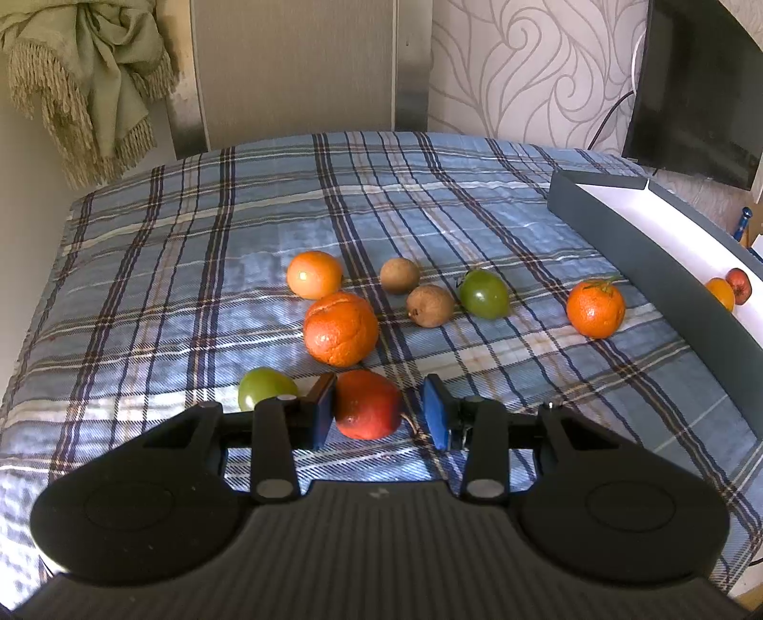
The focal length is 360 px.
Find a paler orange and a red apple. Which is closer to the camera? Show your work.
Paler orange: pixel (314, 274), depth ≈ 20.9 cm
Red apple: pixel (366, 404), depth ≈ 13.0 cm
Depths: 13.0 < 20.9
Closer to the camera: red apple
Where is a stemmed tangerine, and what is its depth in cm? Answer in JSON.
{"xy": [595, 309], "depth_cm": 18.4}
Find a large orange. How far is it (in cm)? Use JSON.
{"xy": [341, 329], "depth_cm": 16.8}
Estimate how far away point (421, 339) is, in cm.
19.7
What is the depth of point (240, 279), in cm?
23.7
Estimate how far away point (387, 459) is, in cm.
14.0
